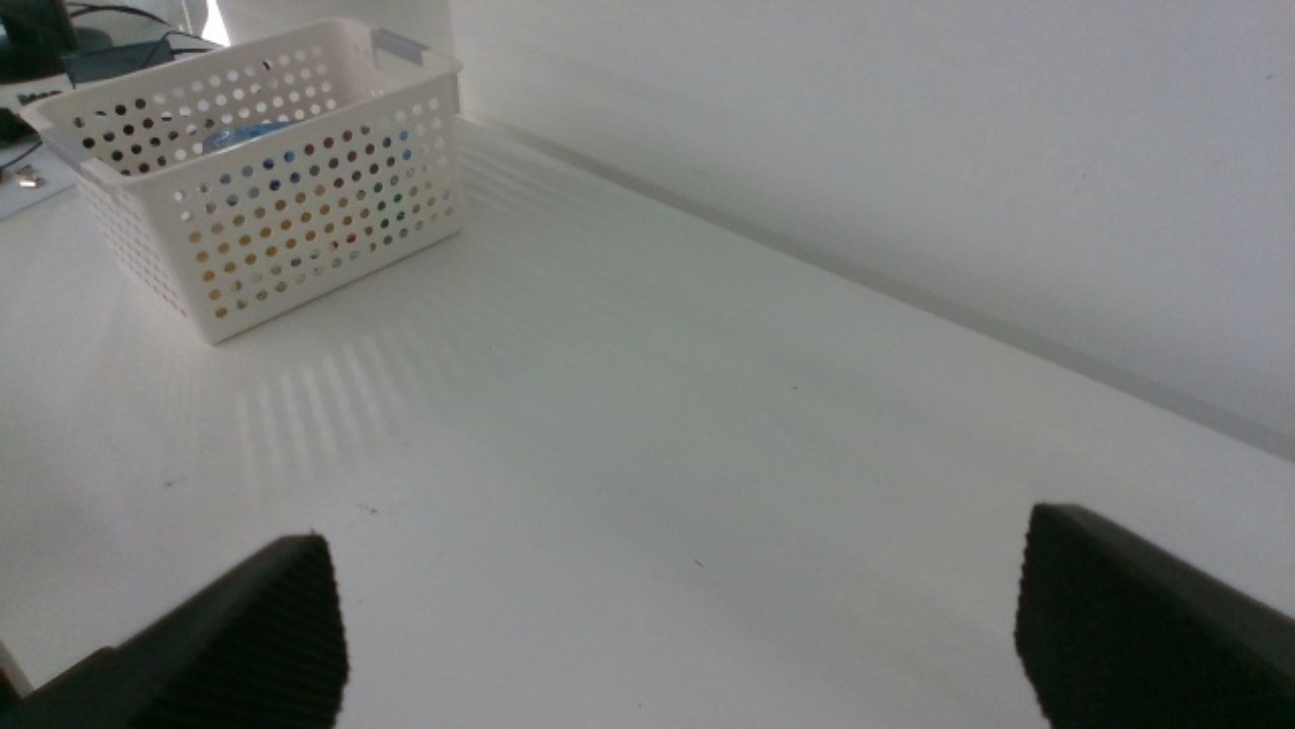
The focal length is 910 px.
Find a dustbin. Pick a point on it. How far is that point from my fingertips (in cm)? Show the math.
Where the fingertips would meet: pixel (690, 616), depth ≈ 11.9 cm
Dustbin: pixel (284, 193), depth ≈ 63.7 cm
Forward = object depth - fingertip depth = 63.7 - 11.9 = 51.8 cm
Right of the fingertips ≈ -25.0 cm
Down from the fingertips ≈ -15.4 cm
Total distance = √(forward² + right² + down²) = √(51.8² + (-25.0)² + (-15.4)²) = 59.5 cm
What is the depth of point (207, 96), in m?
0.748
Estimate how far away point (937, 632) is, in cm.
46.2
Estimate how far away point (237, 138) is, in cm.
77.8
